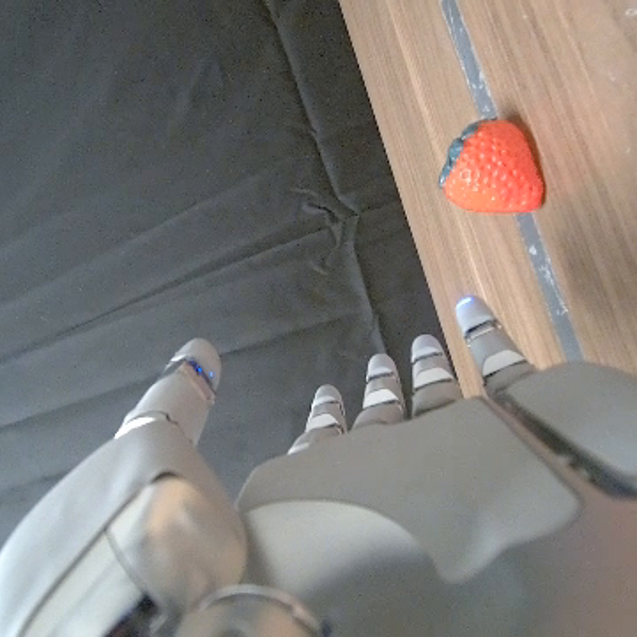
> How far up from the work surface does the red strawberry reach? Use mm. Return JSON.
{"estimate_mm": 38}
